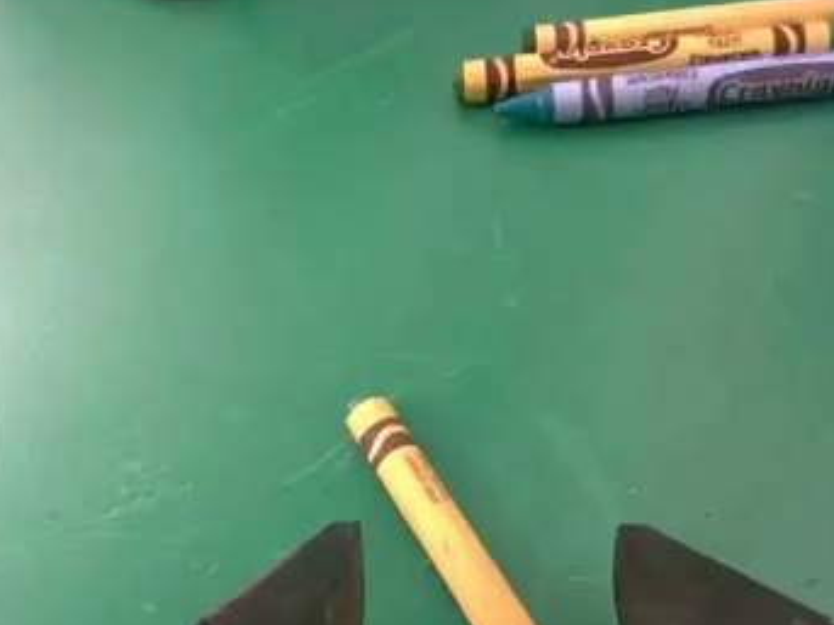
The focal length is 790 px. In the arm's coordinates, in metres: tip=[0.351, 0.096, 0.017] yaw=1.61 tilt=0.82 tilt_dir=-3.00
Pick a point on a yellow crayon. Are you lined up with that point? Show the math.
Yellow crayon: pixel (472, 611)
Spot straight below the gripper: (496, 591)
Error right in the image ≈ -0.004 m
Error up in the image ≈ -0.003 m
Image right, in the arm's axes = (cos(yaw), sin(yaw)) = (cos(1.61), sin(1.61)) = (-0.039, 0.999)
Image up, in the arm's axes = (-sin(yaw), cos(yaw)) = (-0.999, -0.039)
Move = error right × image right + error up × image up = -0.004 × (-0.039, 0.999) + (-0.003) × (-0.999, -0.039) = (0.003, -0.004) m
New position = tip + move = (0.351, 0.096) + (0.003, -0.004) = (0.354, 0.092) m
Length of the move = √(0.003² + (-0.004)²) = 0.005 m
Lined up (within 0.02 m)? 0.005 < 0.02, so yes
